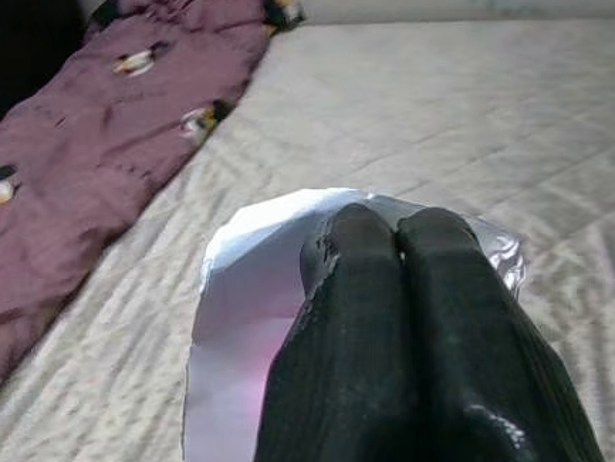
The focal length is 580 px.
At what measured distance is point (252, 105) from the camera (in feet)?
3.34

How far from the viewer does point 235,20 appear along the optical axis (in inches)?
48.67

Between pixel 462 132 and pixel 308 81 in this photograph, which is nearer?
pixel 462 132

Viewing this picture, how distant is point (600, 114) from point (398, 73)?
0.36 meters

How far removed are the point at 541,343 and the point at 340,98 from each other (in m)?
0.96

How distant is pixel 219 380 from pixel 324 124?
840mm

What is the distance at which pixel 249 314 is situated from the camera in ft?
0.36

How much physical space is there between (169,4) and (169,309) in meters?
0.90

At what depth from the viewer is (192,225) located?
762 millimetres

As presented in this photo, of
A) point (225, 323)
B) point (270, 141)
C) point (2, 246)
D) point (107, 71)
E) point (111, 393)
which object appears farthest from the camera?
point (107, 71)

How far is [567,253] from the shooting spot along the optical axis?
61.9cm

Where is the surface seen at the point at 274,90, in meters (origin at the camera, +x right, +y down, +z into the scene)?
(-0.059, -0.258, 1.054)

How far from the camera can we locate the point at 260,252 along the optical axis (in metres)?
0.11

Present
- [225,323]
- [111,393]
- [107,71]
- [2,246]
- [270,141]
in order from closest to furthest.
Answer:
[225,323], [111,393], [2,246], [270,141], [107,71]

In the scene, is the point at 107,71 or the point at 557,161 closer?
the point at 557,161

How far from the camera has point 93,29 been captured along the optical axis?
1363 millimetres

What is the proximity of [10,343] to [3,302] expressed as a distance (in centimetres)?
6.0

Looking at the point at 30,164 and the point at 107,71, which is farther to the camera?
the point at 107,71

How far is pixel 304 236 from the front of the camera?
10.9cm

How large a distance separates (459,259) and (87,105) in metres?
1.07

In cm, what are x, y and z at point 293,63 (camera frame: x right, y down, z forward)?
(-2.7, -33.6, 114.9)

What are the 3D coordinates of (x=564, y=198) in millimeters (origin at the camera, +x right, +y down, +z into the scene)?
(319, -40, 695)

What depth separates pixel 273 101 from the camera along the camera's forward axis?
1.02 meters
